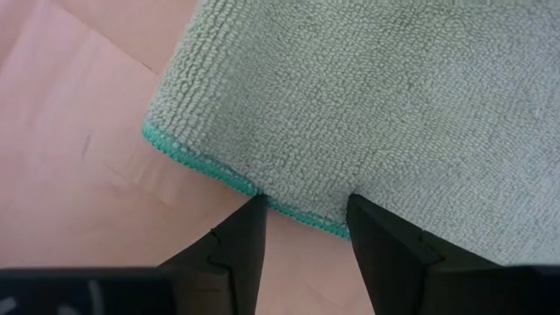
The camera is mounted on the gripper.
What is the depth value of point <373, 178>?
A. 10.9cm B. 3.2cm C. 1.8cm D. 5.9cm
A.
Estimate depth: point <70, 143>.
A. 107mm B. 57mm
A.
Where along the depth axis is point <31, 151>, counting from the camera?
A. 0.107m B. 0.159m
A.
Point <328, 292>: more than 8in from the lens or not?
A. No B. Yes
A.
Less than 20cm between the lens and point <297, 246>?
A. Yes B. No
A.
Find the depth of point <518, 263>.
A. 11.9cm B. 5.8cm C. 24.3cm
A.
